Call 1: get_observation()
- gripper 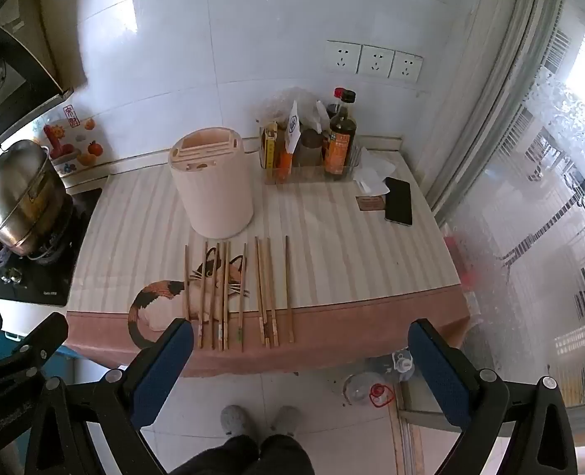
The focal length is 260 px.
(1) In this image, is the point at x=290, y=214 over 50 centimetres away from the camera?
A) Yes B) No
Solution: A
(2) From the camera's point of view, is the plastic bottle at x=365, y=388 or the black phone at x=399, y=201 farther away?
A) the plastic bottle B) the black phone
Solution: A
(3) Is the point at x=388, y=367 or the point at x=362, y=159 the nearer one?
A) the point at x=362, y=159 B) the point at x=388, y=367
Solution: A
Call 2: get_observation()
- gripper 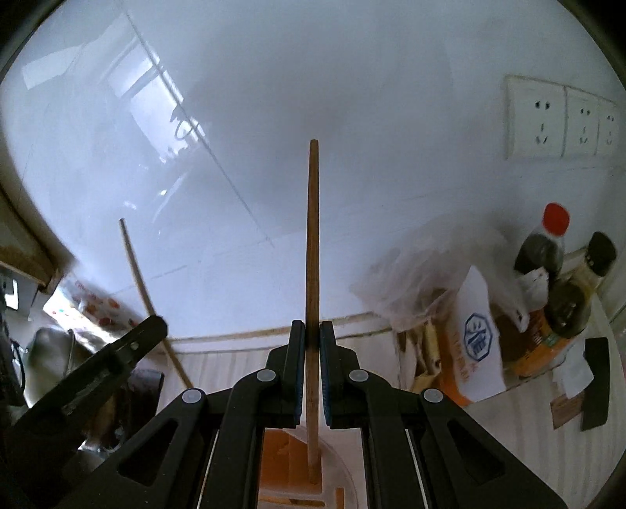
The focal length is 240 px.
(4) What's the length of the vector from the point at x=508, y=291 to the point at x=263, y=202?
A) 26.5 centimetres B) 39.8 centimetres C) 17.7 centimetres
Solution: A
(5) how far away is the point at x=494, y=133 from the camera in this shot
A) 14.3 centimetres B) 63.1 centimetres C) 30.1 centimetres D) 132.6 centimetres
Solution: A
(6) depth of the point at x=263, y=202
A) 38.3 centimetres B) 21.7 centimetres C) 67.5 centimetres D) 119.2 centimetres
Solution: B
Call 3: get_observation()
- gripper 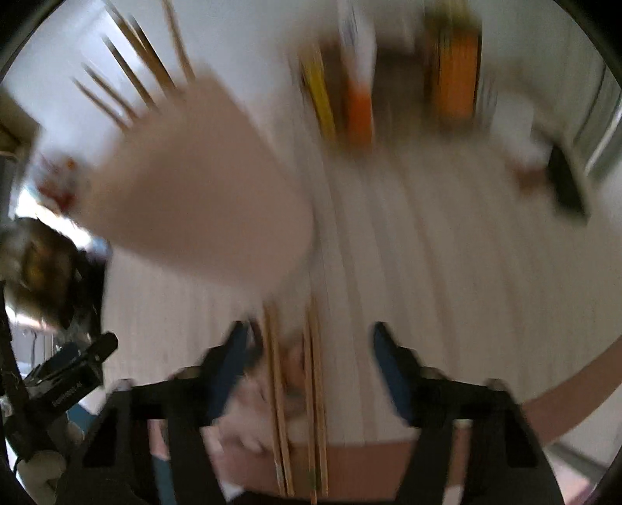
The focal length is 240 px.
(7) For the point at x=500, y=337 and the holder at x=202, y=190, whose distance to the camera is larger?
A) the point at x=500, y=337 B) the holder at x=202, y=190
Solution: A
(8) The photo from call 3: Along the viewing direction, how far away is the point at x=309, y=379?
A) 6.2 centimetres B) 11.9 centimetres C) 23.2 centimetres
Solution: C
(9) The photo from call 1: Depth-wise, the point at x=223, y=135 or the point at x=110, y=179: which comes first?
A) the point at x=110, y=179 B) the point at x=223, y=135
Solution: B
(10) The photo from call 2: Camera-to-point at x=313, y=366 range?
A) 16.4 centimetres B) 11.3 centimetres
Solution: B
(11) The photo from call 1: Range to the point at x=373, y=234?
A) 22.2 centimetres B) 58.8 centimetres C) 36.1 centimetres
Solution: B
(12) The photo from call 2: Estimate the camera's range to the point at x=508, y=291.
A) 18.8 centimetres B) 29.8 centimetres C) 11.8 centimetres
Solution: A
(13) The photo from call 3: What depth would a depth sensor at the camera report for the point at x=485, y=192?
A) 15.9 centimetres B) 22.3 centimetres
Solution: B
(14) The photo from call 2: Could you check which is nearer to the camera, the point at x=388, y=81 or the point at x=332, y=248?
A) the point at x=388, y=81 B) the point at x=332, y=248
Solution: A
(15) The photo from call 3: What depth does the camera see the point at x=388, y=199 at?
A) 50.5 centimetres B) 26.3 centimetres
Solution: B
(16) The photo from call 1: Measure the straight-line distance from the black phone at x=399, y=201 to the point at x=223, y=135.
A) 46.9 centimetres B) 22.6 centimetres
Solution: A
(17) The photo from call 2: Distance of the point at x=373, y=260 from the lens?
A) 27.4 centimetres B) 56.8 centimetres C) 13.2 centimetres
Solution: A
